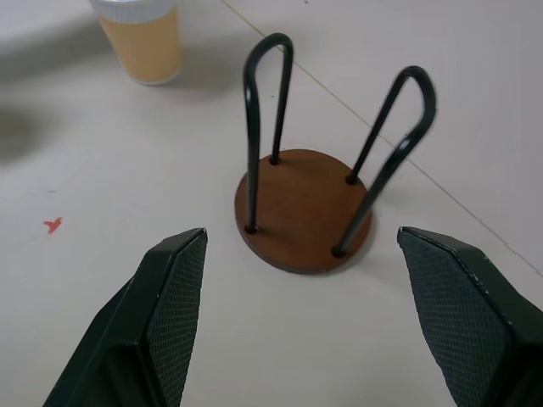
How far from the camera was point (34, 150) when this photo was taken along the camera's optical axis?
0.28 meters

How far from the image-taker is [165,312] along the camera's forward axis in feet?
0.22

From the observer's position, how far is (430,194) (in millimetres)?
281

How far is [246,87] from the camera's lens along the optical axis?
156mm

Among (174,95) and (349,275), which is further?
(174,95)

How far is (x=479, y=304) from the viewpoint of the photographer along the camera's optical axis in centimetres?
6.6

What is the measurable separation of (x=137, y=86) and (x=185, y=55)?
0.06 metres

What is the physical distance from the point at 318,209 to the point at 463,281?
7.44 inches

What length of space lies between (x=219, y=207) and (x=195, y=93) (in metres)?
0.13

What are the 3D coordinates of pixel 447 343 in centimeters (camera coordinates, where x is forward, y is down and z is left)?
(7.6, 3.2, -4.1)

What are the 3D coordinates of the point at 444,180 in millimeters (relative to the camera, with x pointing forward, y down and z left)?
(289, -21, -154)

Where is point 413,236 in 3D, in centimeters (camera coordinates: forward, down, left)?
(9.6, 0.9, -4.2)

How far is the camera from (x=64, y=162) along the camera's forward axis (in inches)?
10.73

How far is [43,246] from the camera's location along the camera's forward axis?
9.36 inches

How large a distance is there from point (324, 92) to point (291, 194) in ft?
0.42

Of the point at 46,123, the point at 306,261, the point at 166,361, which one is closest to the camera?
the point at 166,361

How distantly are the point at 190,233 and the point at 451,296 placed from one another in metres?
0.07

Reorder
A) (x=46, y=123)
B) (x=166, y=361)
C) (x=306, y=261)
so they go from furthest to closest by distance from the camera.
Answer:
(x=46, y=123) > (x=306, y=261) > (x=166, y=361)

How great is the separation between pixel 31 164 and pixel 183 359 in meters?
0.27

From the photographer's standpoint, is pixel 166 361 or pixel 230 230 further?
pixel 230 230

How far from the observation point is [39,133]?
286mm

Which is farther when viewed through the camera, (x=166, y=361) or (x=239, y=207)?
(x=239, y=207)

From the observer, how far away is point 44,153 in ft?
0.91
